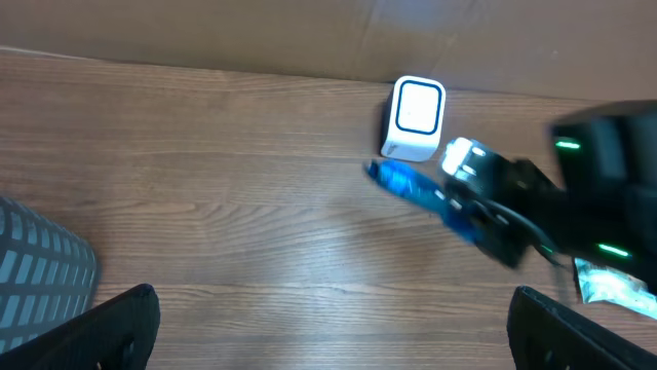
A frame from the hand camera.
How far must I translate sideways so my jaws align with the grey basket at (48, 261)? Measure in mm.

Left: 284 mm

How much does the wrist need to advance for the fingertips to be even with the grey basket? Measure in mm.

Roughly 193 mm

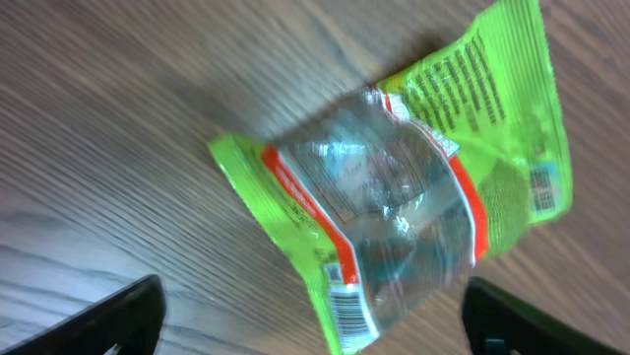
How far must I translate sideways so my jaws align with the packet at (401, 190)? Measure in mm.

Right: 45 mm

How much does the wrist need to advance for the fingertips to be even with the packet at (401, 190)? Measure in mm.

Roughly 74 mm

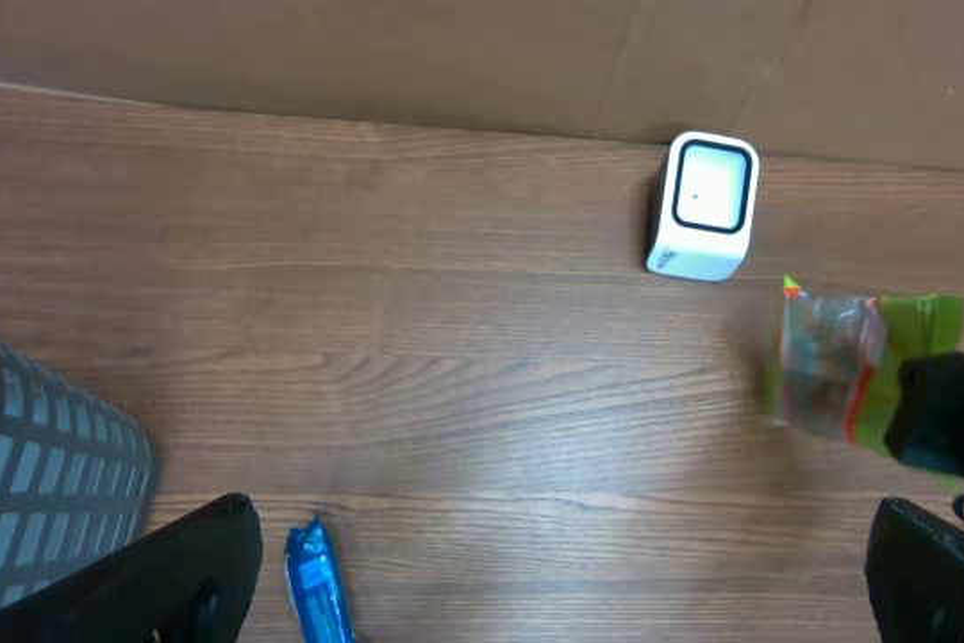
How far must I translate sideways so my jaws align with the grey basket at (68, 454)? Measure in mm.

Left: 284 mm

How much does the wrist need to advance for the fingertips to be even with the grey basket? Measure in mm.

Roughly 193 mm

